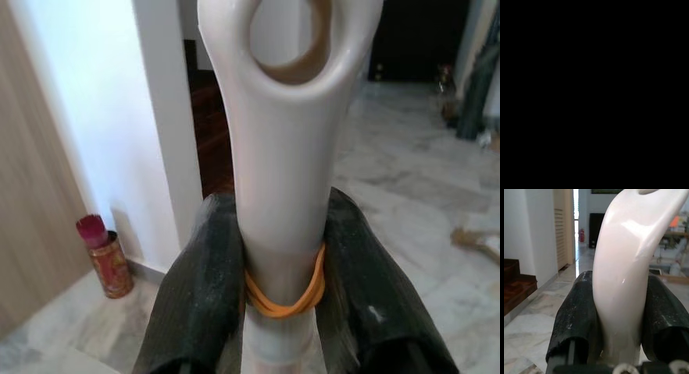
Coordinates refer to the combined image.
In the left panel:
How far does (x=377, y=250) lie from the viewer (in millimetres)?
65

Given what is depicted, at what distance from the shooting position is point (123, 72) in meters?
0.773

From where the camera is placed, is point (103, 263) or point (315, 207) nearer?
point (315, 207)

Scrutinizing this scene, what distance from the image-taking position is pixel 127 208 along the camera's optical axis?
39.45 inches

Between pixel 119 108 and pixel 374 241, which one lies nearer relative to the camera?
pixel 374 241

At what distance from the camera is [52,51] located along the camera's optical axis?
2.746 ft

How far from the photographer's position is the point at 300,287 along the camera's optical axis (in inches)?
2.87

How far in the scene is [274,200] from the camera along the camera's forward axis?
0.204ft

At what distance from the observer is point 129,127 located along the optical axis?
841 mm

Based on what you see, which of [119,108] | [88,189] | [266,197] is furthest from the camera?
[88,189]

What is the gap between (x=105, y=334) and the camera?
96.5 cm

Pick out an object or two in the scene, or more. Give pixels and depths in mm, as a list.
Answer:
- broom handle (284, 156): 59 mm

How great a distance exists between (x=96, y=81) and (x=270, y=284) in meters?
0.895

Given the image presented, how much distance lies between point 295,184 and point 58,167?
1139 millimetres

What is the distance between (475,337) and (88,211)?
1.281 metres

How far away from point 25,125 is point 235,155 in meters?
1.067

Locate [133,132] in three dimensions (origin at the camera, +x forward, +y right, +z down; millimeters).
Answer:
(843, -318, -142)

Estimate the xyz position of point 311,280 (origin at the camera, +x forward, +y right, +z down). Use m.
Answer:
(0.070, 0.013, 0.021)
